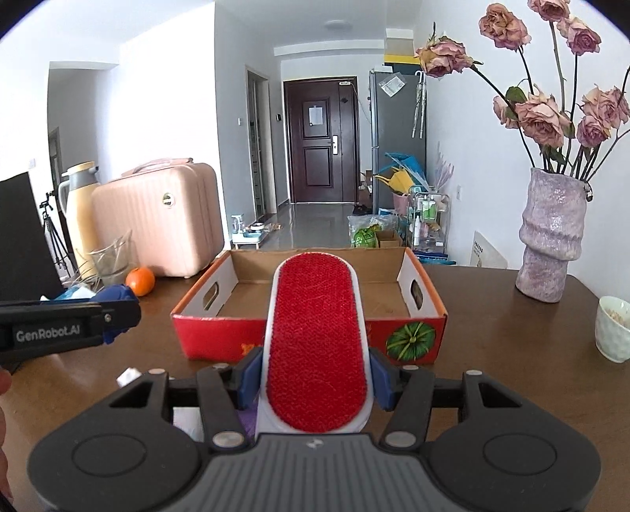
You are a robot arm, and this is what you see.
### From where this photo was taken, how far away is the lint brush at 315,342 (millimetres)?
Estimated at 133 mm.

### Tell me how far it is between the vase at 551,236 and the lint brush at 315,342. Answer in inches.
19.3 in or so.

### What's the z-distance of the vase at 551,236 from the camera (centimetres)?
I'd say 38.1 cm.

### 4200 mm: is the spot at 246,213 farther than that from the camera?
no

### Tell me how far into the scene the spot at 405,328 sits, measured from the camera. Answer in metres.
The camera is 0.309 m from the spot at 405,328.

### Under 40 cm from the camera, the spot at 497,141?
no

